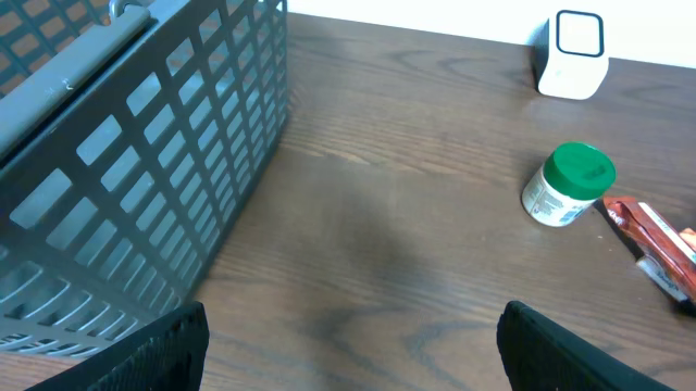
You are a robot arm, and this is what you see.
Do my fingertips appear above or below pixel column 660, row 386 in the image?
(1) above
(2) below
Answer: 1
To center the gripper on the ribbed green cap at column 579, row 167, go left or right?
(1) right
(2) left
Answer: 1
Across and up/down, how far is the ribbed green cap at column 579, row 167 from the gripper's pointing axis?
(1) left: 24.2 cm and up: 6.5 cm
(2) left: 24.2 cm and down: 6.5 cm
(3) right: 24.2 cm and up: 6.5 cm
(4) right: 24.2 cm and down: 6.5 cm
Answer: 4
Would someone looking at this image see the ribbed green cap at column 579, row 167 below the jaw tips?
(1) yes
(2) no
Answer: 2
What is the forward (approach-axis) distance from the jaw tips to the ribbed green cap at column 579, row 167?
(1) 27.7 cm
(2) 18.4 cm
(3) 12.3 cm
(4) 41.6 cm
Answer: 1
